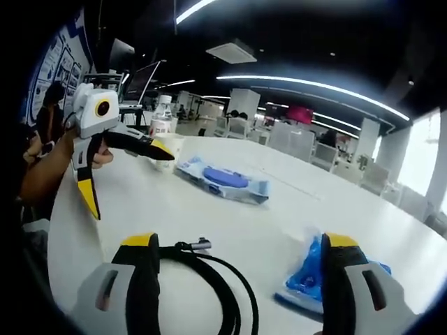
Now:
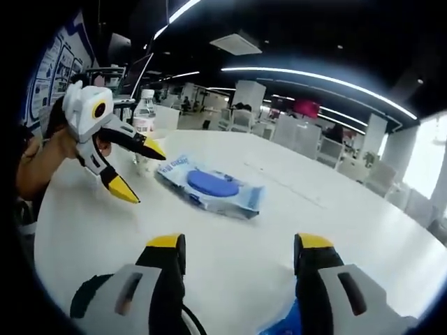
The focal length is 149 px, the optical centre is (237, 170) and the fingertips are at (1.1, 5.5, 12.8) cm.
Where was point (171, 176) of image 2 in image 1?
[190, 171]
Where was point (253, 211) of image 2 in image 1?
[263, 197]
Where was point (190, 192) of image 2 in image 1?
[210, 183]
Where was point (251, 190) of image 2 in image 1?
[258, 183]
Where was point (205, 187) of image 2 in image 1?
[221, 180]
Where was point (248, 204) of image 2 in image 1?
[258, 192]
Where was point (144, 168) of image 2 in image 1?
[164, 165]
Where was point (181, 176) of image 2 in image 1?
[199, 172]
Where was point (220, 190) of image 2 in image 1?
[233, 182]
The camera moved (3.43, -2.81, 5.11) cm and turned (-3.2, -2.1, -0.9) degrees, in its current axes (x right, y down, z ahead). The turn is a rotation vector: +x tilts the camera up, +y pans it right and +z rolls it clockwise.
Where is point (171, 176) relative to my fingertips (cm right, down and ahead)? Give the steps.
In image 1: (190, 171)
Lens distortion: too large to triangulate
Estimated depth ≈ 26.5 cm
Right of the camera ≈ -12.7 cm
Down from the camera ≈ 1.1 cm
Offset = (right, down, depth) - fingertips = (-12.7, 1.1, 26.5) - (1.1, 5.5, 12.8) = (-13.8, -4.4, 13.7) cm
Between the fingers? no
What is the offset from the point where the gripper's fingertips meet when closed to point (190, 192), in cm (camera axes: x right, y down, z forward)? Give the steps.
In image 1: (210, 183)
Lens distortion: small
Without the rotation = (210, 183) rotated by (3.2, 2.1, 0.9) degrees = (216, 174)
Shift in x = 216 - 190 = 26 px
Pixels from centre = 216 - 237 = -21 px
Depth = (focal length * move right - pixels from centre * move ahead) / shift = (149 * 3.43 - (-21) * 5.11) / 26 = (511.07 - (-107.31)) / 26 = 618.38 / 26 = 23.8 cm
Right of the camera ≈ -7.9 cm
Down from the camera ≈ 3.8 cm
Offset = (right, down, depth) - fingertips = (-7.9, 3.8, 23.8) - (1.1, 5.5, 12.8) = (-9.0, -1.7, 11.0) cm
Between the fingers? no
